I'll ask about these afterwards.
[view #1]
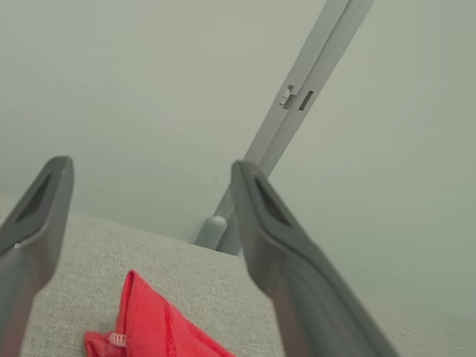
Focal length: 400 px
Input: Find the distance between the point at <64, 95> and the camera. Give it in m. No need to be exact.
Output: 0.54 metres
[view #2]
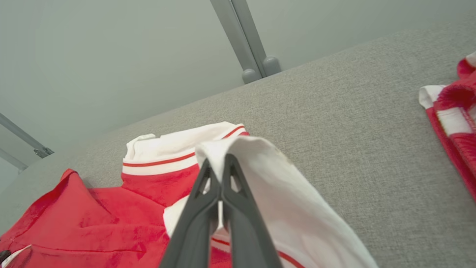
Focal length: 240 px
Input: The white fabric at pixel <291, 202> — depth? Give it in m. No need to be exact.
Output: 0.13 metres
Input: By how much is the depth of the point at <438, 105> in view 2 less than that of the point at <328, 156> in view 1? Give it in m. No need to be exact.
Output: 0.54 metres
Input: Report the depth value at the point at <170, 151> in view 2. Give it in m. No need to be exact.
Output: 0.24 metres
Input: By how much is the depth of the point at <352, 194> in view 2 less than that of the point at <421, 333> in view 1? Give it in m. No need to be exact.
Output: 0.29 metres
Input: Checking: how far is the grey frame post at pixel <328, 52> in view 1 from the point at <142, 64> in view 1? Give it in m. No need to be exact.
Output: 0.27 metres
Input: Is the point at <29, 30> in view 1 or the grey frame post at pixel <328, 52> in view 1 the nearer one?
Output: the point at <29, 30> in view 1
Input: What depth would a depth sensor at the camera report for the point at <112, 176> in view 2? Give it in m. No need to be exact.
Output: 0.31 metres
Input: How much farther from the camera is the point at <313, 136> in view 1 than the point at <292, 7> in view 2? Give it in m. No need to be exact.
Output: 0.15 metres
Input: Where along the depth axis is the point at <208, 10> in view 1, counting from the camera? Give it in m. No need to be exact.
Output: 0.53 metres
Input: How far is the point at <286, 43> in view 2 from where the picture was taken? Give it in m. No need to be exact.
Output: 0.60 metres
